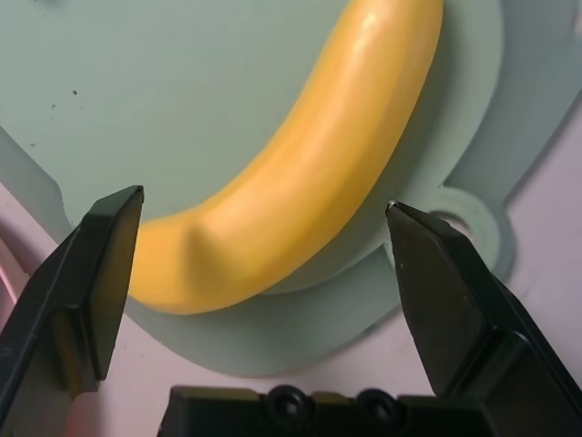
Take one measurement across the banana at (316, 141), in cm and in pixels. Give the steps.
Physical size ≈ 13.4 cm
Endpoints: (167, 311), (441, 1)
Size in pixels = sqrt((441 - 167)^2 + (311 - 1)^2) = 414 px
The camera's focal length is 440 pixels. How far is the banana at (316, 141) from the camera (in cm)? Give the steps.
Distance = focal length * physical size / size in pixels = 440 * 13.4 / 414 = 14.2 cm
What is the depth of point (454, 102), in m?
0.145
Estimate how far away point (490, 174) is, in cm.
14.0
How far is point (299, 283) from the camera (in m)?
0.166
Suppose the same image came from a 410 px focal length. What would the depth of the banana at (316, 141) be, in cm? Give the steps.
Distance = focal length * physical size / size in pixels = 410 * 13.4 / 414 = 13.3 cm
